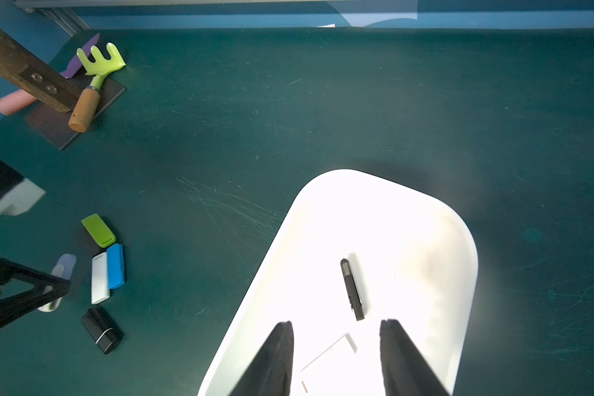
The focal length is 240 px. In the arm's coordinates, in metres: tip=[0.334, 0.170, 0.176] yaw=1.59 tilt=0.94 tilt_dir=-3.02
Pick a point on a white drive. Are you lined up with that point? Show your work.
White drive: at (330, 355)
Going straight down, the gripper lands at: (353, 337)
Gap right in the image ≈ -0.023 m
Gap up in the image ≈ -0.015 m
Image right, in the arm's axes = (cos(yaw), sin(yaw)) = (cos(1.59), sin(1.59)) = (-0.019, 1.000)
Image up, in the arm's axes = (-sin(yaw), cos(yaw)) = (-1.000, -0.019)
Move = gap right * image right + gap up * image up = -0.023 * (-0.019, 1.000) + (-0.015) * (-1.000, -0.019) = (0.015, -0.023) m
Goal = tip + move = (0.334, 0.170) + (0.015, -0.023) = (0.349, 0.147) m
Distance to move = sqrt(0.015^2 + (-0.023)^2) = 0.027 m
Lined up (within 0.02 m)? 0.027 >= 0.02, so no
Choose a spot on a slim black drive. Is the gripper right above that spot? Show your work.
Slim black drive: at (351, 288)
Going straight down, the gripper lands at: (353, 337)
Gap right in the image ≈ 0.001 m
Gap up in the image ≈ 0.042 m
Image right, in the arm's axes = (cos(yaw), sin(yaw)) = (cos(1.59), sin(1.59)) = (-0.019, 1.000)
Image up, in the arm's axes = (-sin(yaw), cos(yaw)) = (-1.000, -0.019)
Move = gap right * image right + gap up * image up = 0.001 * (-0.019, 1.000) + 0.042 * (-1.000, -0.019) = (-0.042, 0.000) m
Goal = tip + move = (0.334, 0.170) + (-0.042, 0.000) = (0.292, 0.170) m
Distance to move = sqrt((-0.042)^2 + 0.000^2) = 0.042 m
Lined up (within 0.02 m)? 0.042 >= 0.02, so no
